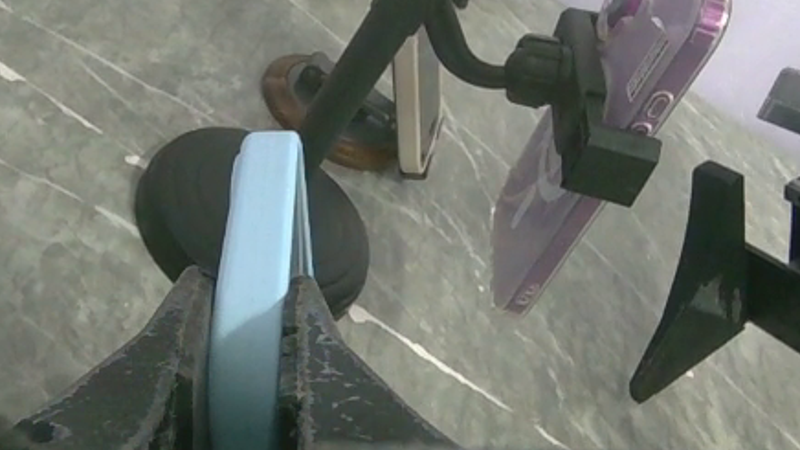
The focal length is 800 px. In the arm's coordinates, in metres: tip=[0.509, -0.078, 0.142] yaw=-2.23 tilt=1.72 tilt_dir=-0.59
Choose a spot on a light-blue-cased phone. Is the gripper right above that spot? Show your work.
Light-blue-cased phone: pixel (261, 210)
Spot straight below the gripper: (255, 288)
Error right in the picture ≈ -0.005 m
Error up in the picture ≈ 0.008 m
Picture right, in the arm's axes = (cos(yaw), sin(yaw)) = (cos(-2.23), sin(-2.23)) = (-0.612, -0.790)
Picture up, in the arm's axes = (-sin(yaw), cos(yaw)) = (0.790, -0.612)
Move = error right * picture right + error up * picture up = -0.005 * (-0.612, -0.790) + 0.008 * (0.790, -0.612) = (0.009, -0.001) m
Goal = tip + move = (0.509, -0.078) + (0.009, -0.001) = (0.518, -0.079) m
Length of the move = sqrt(0.009^2 + (-0.001)^2) = 0.009 m
Lined up (within 0.02 m)? 0.009 < 0.02, so yes
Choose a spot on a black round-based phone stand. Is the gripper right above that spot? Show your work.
Black round-based phone stand: pixel (360, 67)
Spot straight below the gripper: (255, 288)
Error right in the picture ≈ 0.051 m
Error up in the picture ≈ 0.160 m
Picture right, in the arm's axes = (cos(yaw), sin(yaw)) = (cos(-2.23), sin(-2.23)) = (-0.612, -0.790)
Picture up, in the arm's axes = (-sin(yaw), cos(yaw)) = (0.790, -0.612)
Move = error right * picture right + error up * picture up = 0.051 * (-0.612, -0.790) + 0.160 * (0.790, -0.612) = (0.095, -0.138) m
Goal = tip + move = (0.509, -0.078) + (0.095, -0.138) = (0.604, -0.216) m
Length of the move = sqrt(0.095^2 + (-0.138)^2) = 0.168 m
Lined up (within 0.02 m)? 0.168 >= 0.02, so no
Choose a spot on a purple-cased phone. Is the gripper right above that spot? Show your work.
Purple-cased phone: pixel (665, 10)
Spot straight below the gripper: (255, 288)
Error right in the picture ≈ 0.115 m
Error up in the picture ≈ 0.124 m
Picture right, in the arm's axes = (cos(yaw), sin(yaw)) = (cos(-2.23), sin(-2.23)) = (-0.612, -0.790)
Picture up, in the arm's axes = (-sin(yaw), cos(yaw)) = (0.790, -0.612)
Move = error right * picture right + error up * picture up = 0.115 * (-0.612, -0.790) + 0.124 * (0.790, -0.612) = (0.028, -0.167) m
Goal = tip + move = (0.509, -0.078) + (0.028, -0.167) = (0.537, -0.245) m
Length of the move = sqrt(0.028^2 + (-0.167)^2) = 0.169 m
Lined up (within 0.02 m)? 0.169 >= 0.02, so no
